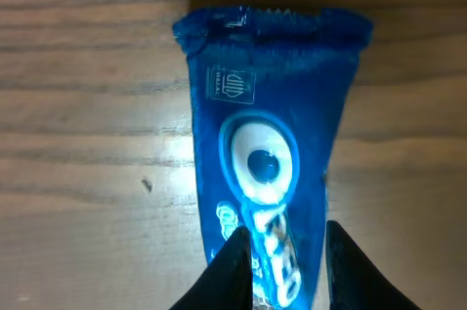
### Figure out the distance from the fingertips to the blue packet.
Estimated at 5.9cm.

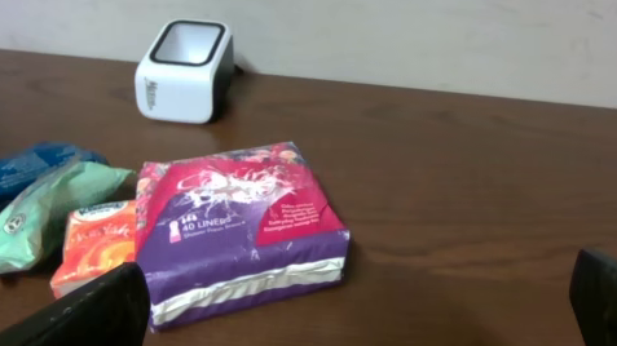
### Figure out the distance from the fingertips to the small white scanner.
Estimated at 42.6cm.

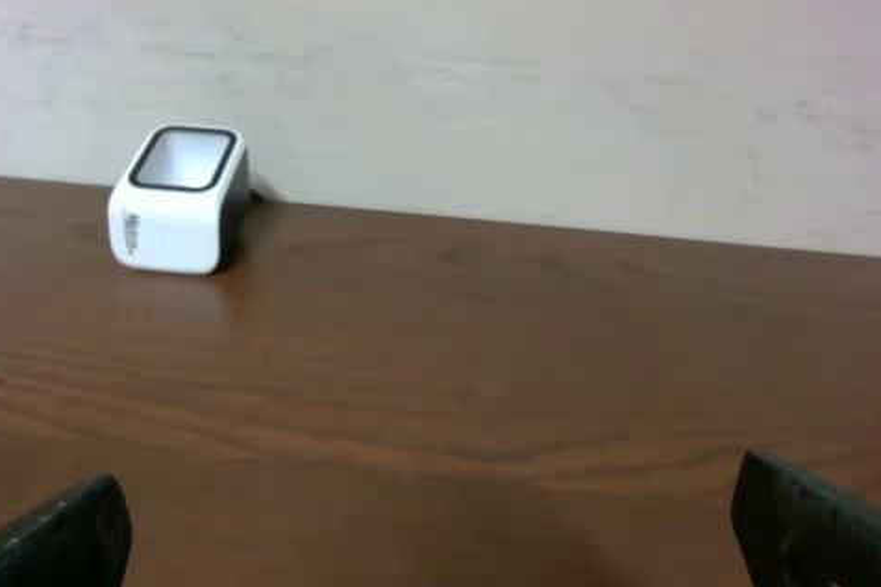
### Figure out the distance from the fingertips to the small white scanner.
Estimated at 42.6cm.

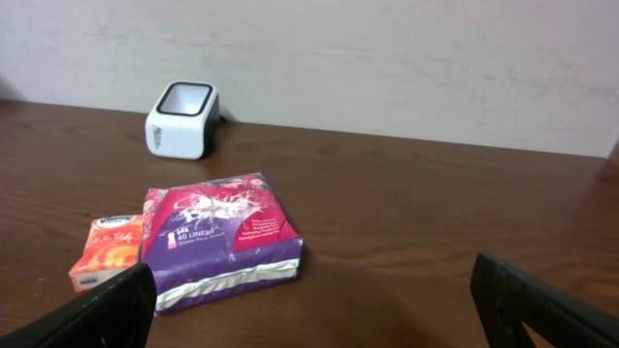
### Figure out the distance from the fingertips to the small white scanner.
Estimated at 42.6cm.

